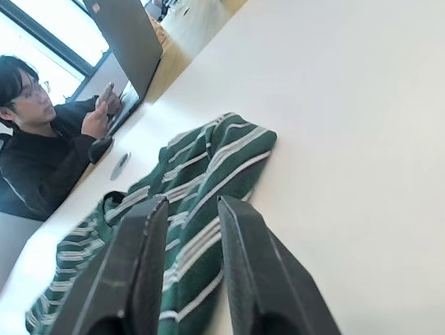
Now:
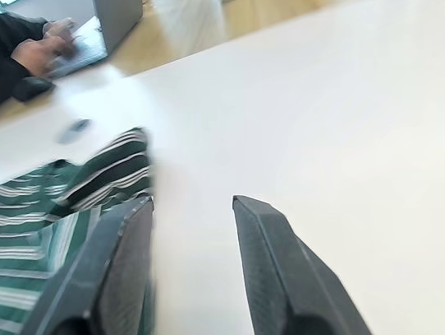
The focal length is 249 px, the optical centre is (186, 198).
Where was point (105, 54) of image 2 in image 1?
[140, 96]
